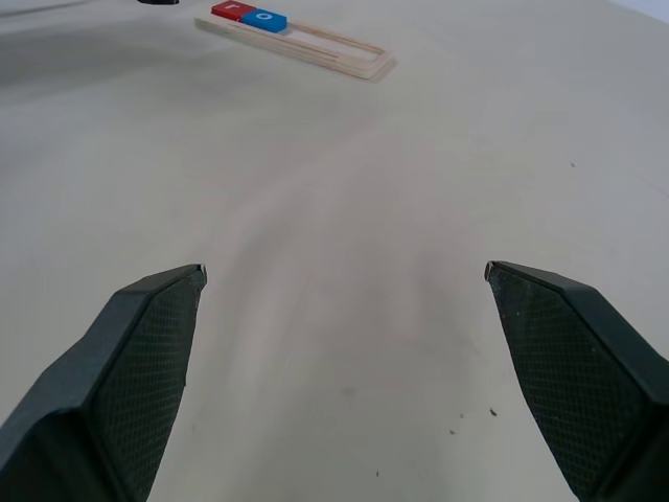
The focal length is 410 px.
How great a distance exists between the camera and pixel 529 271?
0.09m

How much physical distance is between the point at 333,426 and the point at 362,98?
0.25m

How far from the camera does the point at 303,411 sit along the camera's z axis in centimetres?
14.9

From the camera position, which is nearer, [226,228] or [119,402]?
[119,402]

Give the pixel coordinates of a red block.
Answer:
[229, 9]

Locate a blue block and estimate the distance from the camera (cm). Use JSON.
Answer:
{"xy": [268, 18], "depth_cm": 36.3}

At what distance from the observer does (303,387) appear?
156mm

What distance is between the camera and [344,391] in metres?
0.16

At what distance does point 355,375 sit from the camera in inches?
6.37

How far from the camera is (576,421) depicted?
2.71 inches

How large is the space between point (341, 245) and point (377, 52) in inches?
9.25

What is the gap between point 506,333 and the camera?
96 mm

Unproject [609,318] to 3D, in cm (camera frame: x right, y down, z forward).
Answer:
(4.7, 1.1, 6.8)

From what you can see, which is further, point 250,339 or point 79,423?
point 250,339

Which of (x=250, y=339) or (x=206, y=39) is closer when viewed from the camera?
(x=250, y=339)

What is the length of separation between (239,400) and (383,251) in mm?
98

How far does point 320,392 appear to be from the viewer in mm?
156

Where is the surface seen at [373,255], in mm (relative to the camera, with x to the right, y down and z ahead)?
(22, 2, 203)

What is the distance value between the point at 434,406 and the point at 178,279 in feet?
0.36
